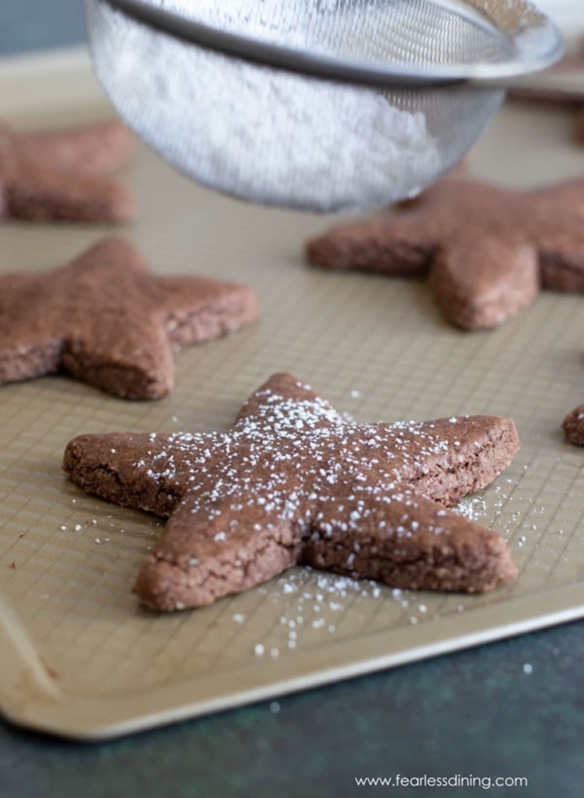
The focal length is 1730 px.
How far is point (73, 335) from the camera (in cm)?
37.8
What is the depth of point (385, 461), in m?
0.325
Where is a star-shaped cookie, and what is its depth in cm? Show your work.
Position in the image: (305, 498)
Endpoints: (63, 467), (487, 483)
Apparent size = √((487 − 63)² + (483 − 467)²) = 424 px
Real size ≈ 7.8 cm
Distance from the camera = focal length × real size ÷ apparent size = 1730 × 7.8 ÷ 424 = 31.8 cm
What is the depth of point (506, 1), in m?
0.367
